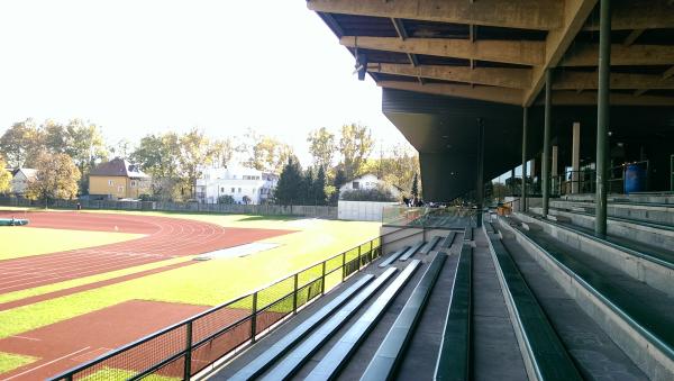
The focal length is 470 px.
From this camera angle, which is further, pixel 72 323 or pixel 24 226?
pixel 24 226

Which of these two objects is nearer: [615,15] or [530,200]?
[615,15]

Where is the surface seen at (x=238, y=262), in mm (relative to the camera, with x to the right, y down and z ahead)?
(-5318, 3890, 25422)

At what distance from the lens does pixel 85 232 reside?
4072 centimetres

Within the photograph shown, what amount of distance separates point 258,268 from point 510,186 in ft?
60.0

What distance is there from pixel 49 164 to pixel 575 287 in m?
80.1

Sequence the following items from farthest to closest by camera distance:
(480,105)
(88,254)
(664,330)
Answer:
1. (88,254)
2. (480,105)
3. (664,330)

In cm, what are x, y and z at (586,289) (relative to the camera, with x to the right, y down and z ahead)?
(223, 88, 418)

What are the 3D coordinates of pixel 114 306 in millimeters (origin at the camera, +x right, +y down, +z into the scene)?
(-7408, 3844, 15609)

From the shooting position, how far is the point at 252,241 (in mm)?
36406

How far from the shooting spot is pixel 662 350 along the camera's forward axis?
2500mm

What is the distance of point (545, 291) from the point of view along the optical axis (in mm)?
5617

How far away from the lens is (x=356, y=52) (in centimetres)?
1347

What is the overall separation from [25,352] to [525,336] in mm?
11893

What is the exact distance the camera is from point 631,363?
3314 mm

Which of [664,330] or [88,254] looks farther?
[88,254]

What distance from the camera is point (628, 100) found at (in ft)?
55.5

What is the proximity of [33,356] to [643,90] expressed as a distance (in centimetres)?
1903

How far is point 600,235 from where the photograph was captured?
243 inches

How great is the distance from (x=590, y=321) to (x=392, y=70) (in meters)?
12.6

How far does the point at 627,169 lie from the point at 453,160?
21.7 meters

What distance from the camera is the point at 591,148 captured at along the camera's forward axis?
87.5ft

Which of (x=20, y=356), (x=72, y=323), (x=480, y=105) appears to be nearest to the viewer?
(x=20, y=356)
